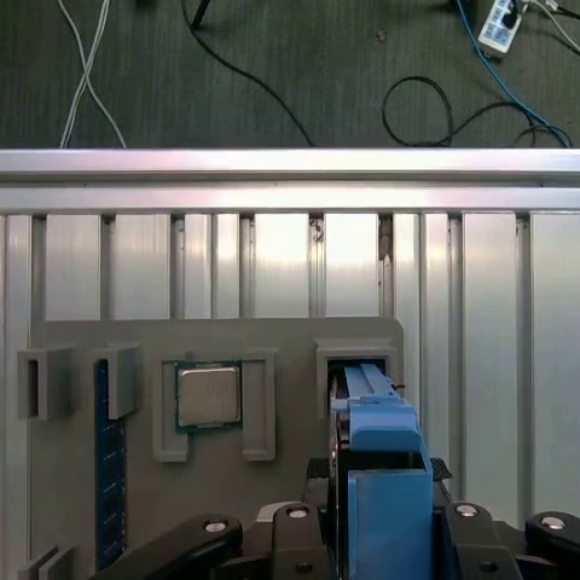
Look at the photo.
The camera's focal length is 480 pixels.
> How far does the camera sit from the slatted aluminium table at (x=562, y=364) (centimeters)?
27.8 centimeters, roughly.
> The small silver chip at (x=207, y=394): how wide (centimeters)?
Around 3.2 centimeters, I'd say.
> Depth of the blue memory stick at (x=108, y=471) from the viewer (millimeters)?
246 millimeters.
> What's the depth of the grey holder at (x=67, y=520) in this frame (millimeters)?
263 millimeters, roughly.
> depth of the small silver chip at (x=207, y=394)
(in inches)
Somewhere near 10.1 inches.
